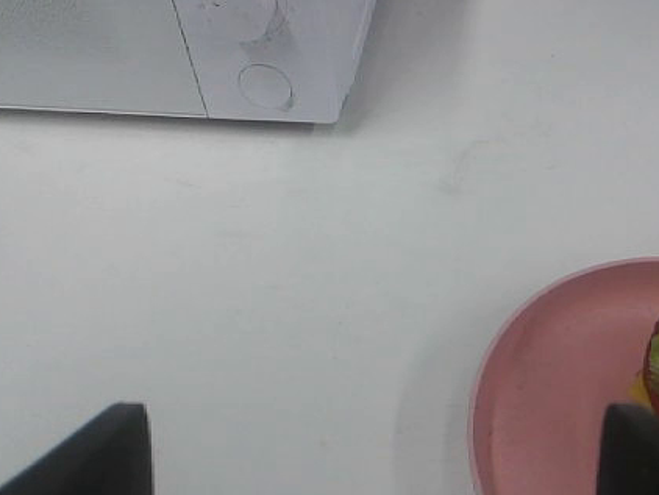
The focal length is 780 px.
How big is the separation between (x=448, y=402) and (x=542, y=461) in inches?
2.25

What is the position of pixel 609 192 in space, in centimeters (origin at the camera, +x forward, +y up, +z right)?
(47.4, 3.4, 17.3)

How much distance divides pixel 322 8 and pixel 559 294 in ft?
0.712

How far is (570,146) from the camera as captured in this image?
50.7 cm

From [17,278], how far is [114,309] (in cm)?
7.0

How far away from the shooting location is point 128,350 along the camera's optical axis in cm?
43.5

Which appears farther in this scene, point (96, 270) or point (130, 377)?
point (96, 270)

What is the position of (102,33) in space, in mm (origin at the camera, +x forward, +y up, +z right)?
(510, 136, -144)

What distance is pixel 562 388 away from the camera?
37.3cm

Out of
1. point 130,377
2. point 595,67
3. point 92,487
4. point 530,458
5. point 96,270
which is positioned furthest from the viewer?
point 595,67

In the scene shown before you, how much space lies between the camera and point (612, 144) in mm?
503

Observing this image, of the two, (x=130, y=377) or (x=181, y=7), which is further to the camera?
(x=181, y=7)

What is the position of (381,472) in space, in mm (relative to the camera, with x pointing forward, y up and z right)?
(367, -106, 25)

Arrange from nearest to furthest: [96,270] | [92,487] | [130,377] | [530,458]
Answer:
[92,487] → [530,458] → [130,377] → [96,270]

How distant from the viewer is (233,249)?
0.479 m

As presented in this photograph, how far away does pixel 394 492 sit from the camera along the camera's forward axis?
0.360m

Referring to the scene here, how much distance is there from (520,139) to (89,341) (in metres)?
0.298

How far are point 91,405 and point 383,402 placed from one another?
5.98 inches

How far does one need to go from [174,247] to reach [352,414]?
0.543 feet

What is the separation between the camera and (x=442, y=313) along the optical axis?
1.398 feet

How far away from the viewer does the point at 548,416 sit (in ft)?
1.193

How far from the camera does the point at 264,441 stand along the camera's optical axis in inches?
15.23

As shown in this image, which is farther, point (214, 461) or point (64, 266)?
point (64, 266)
